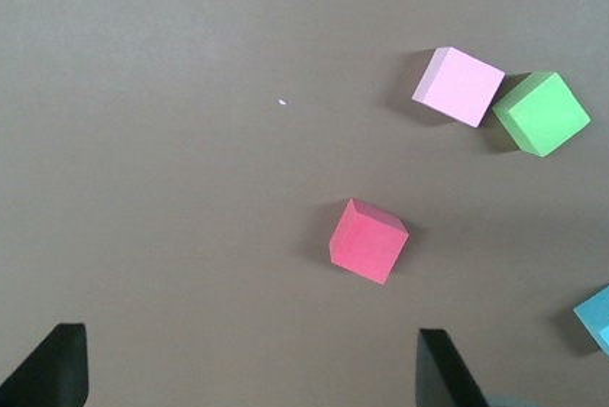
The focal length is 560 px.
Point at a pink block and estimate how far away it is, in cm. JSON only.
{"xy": [368, 239], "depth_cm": 56.9}
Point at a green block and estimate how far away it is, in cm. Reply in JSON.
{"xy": [541, 113], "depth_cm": 54.7}
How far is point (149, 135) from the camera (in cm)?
62.8
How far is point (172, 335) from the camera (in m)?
0.656
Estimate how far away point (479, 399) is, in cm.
11.7
